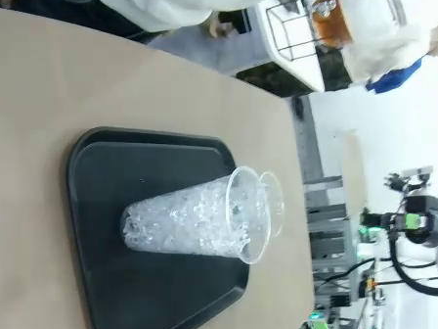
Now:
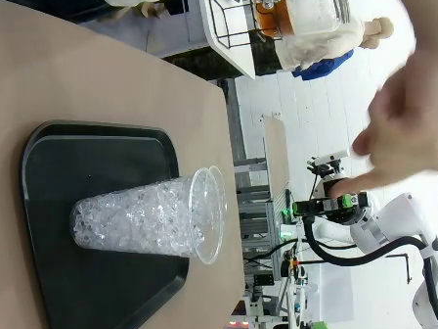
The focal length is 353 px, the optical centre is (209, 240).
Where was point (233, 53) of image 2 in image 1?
[296, 66]
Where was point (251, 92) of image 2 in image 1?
[327, 109]
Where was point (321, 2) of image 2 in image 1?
[376, 6]
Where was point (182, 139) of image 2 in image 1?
[243, 150]
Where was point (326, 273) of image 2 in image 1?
[403, 294]
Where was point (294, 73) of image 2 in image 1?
[367, 87]
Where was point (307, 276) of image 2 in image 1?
[385, 297]
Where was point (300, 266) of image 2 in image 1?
[378, 288]
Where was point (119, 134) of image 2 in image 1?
[174, 143]
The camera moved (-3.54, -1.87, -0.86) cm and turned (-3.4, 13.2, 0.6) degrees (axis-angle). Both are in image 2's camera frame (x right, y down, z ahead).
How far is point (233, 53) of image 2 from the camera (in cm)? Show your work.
In image 1: (296, 66)
Lens distortion: too large to triangulate
Depth by eye ≈ 99.3 cm
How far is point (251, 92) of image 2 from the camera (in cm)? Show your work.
In image 1: (327, 109)
Lens distortion: too large to triangulate
Depth by eye ≈ 405.8 cm
